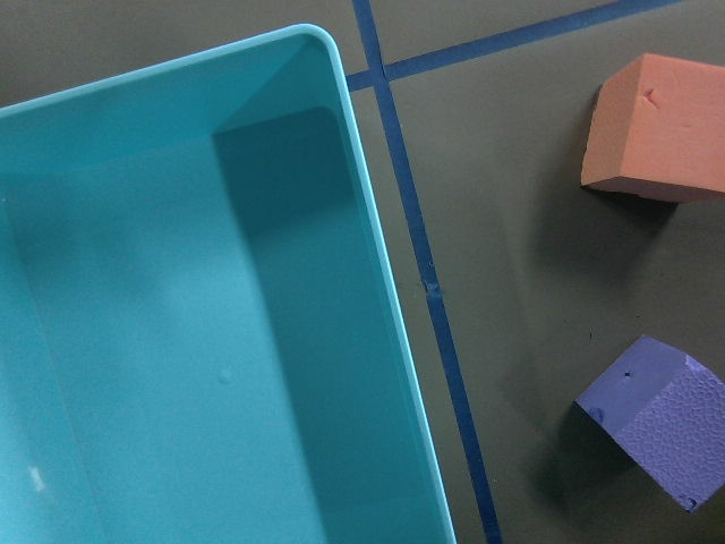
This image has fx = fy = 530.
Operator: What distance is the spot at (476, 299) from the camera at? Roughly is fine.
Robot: 0.33m
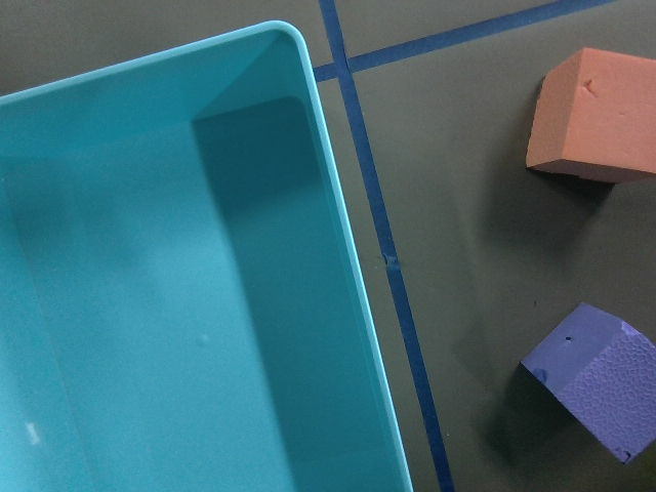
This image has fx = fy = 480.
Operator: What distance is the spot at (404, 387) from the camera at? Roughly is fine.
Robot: 0.34m
